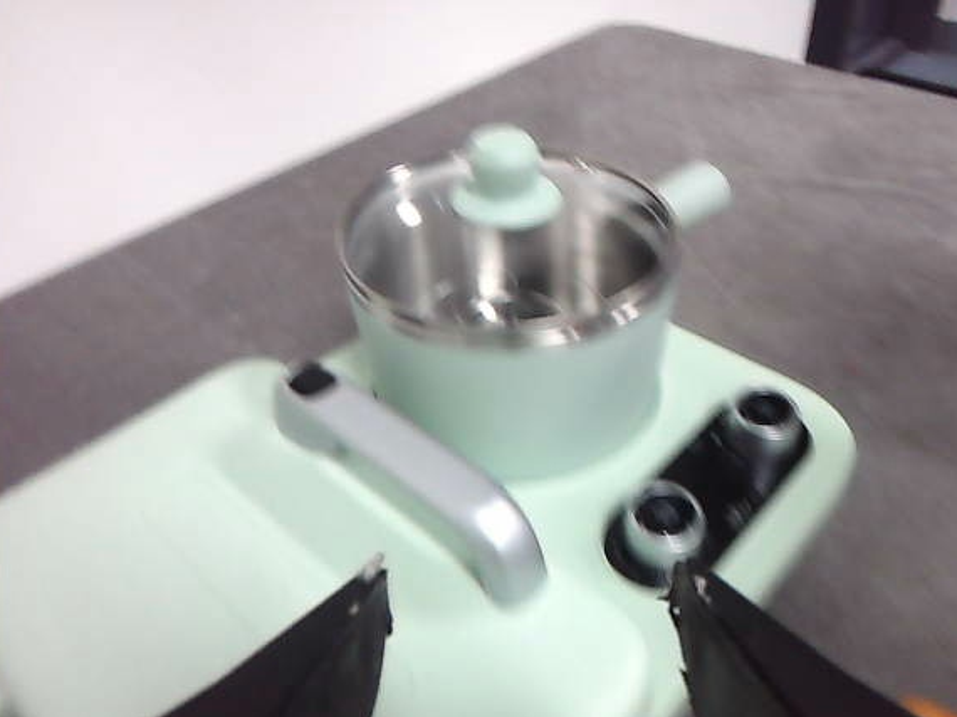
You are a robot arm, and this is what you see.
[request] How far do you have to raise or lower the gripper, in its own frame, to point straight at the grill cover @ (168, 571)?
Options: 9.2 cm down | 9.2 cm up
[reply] 9.2 cm down
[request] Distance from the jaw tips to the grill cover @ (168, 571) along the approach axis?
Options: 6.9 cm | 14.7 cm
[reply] 14.7 cm
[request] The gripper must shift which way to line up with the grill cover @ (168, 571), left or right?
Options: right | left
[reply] left
